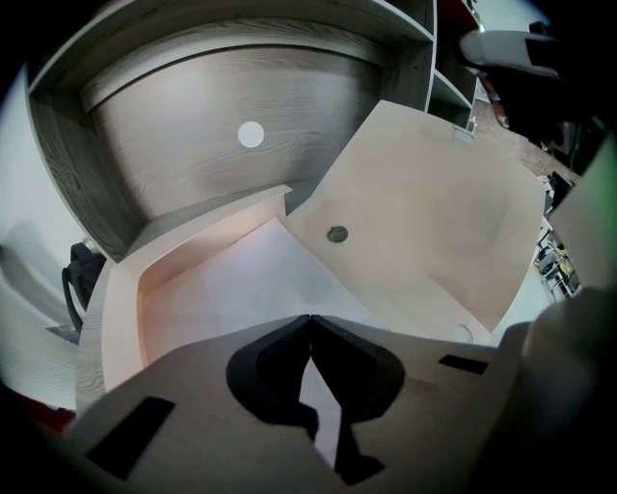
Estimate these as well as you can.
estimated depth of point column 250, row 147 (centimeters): 24.6
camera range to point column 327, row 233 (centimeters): 20.9
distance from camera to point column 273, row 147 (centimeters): 26.4
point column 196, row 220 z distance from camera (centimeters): 13.1
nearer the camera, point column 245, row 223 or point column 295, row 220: point column 245, row 223
